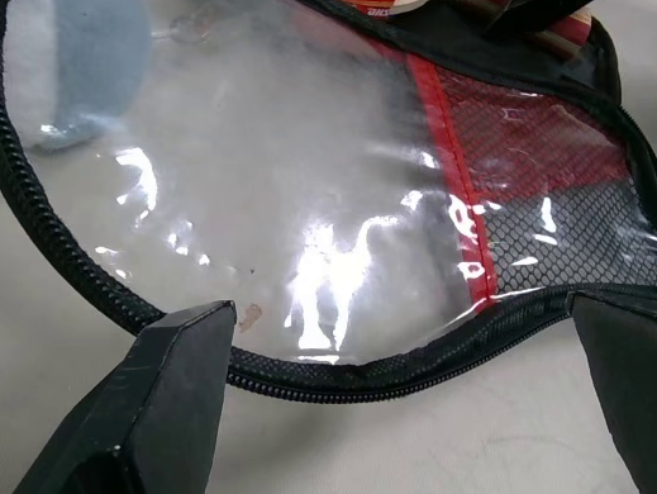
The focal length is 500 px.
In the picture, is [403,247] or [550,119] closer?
[403,247]

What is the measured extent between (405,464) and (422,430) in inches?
0.44

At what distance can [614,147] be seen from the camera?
217 mm

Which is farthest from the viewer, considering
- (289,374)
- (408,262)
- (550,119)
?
(550,119)

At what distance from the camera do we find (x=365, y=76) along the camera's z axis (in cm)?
19.9

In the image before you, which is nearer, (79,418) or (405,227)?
(79,418)

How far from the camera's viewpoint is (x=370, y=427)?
14.1cm

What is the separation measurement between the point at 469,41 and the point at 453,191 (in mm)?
112

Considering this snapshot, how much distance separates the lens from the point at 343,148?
0.18 metres

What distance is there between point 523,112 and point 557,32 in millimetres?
76

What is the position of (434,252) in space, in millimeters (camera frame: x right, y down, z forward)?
(35, 2, 165)

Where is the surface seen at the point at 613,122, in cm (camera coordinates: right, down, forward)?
(13.0, -5.7, 22.1)

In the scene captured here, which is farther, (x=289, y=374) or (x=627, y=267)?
(x=627, y=267)

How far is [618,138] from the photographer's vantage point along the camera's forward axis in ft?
0.72

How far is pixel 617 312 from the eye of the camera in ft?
0.28

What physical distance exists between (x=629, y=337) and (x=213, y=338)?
72 mm

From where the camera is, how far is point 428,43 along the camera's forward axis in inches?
8.65

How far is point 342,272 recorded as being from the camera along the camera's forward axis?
0.501 ft

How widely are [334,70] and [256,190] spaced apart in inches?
2.70

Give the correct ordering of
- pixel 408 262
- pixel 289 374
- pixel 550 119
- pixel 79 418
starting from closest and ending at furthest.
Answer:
pixel 79 418 → pixel 289 374 → pixel 408 262 → pixel 550 119

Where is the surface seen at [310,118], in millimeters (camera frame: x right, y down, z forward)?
(-6, -46, 181)

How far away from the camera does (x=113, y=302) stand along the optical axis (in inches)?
4.04

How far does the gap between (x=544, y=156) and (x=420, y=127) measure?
55 mm
